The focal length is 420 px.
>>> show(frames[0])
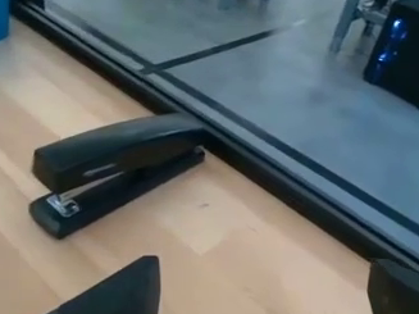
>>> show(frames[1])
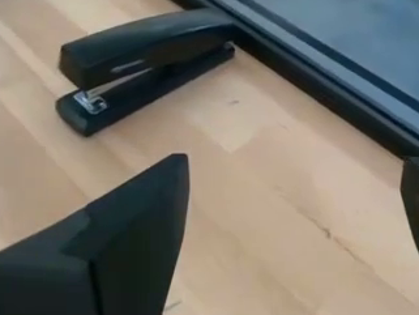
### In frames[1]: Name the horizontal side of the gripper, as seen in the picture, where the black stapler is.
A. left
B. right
A

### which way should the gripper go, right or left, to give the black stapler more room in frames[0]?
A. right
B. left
A

